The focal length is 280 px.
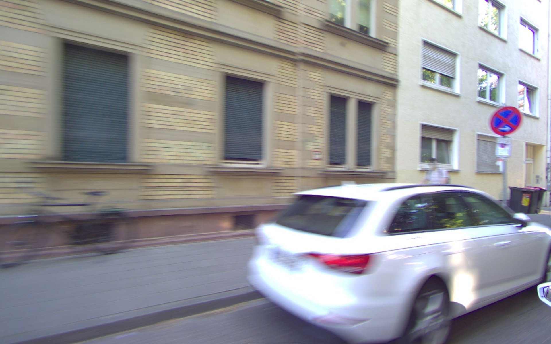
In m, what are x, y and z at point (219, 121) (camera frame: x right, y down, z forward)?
(-1.24, -1.08, 6.07)

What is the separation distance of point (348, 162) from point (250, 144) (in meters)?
2.91

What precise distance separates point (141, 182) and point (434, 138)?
1146 cm

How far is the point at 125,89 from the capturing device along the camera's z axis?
17.0 feet

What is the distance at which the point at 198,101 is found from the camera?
228 inches

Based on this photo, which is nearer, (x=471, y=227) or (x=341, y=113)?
(x=471, y=227)

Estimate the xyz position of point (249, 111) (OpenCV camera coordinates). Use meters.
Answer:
(-0.65, -1.39, 6.49)

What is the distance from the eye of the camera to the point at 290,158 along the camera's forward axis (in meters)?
6.88

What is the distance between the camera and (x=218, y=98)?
19.5 ft

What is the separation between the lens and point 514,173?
43.0ft

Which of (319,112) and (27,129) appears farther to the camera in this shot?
(319,112)

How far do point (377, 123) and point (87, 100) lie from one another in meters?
7.09

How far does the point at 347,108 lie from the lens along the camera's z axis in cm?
783

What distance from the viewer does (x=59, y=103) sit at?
15.4 feet

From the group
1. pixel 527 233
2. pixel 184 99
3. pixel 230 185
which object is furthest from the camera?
pixel 230 185

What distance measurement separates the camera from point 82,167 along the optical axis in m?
4.69

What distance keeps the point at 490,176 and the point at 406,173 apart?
18.3 feet

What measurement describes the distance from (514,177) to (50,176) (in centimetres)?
1700

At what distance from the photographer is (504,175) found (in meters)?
12.6

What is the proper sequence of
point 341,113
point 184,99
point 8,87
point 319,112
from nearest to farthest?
1. point 8,87
2. point 184,99
3. point 319,112
4. point 341,113

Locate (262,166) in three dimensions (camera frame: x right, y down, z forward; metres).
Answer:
(-0.35, -0.16, 6.36)

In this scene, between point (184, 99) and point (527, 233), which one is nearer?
point (527, 233)

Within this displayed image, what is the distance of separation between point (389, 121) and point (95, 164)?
764 centimetres
